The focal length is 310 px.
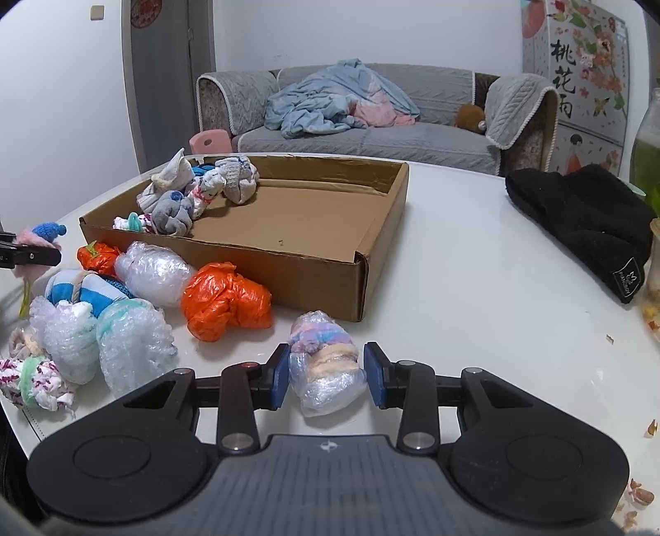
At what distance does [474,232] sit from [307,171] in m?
0.221

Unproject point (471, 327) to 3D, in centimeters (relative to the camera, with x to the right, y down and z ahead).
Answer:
(9.4, 3.0, 18.4)

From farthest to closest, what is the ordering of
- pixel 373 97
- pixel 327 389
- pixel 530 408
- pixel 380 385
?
pixel 373 97 > pixel 327 389 > pixel 380 385 > pixel 530 408

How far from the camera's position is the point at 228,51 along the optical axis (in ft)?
5.403

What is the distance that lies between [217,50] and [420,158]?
172.0 cm

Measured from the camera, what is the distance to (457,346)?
17.2 cm

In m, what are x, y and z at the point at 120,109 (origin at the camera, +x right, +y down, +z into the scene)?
(-1.057, -0.881, 1.118)

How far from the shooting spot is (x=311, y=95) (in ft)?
4.307

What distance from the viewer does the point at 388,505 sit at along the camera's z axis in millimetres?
38

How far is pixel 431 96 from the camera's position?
138.2 cm

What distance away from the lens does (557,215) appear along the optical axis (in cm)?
26.5

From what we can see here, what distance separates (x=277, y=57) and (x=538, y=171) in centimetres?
194.8

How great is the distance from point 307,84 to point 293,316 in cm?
159.0

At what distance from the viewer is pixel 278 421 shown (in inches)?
5.40

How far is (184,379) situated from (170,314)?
0.139 m

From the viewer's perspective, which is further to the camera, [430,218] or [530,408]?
[430,218]

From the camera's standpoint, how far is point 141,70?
1538 mm

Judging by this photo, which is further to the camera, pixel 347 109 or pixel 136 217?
pixel 347 109

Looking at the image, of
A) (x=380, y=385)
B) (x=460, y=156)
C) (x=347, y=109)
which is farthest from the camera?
(x=347, y=109)

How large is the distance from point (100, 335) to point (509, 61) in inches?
80.39

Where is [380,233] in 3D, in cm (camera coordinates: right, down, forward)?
(3.3, -3.0, 18.7)

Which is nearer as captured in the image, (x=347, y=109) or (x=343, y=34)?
(x=347, y=109)

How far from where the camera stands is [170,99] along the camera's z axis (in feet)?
5.707
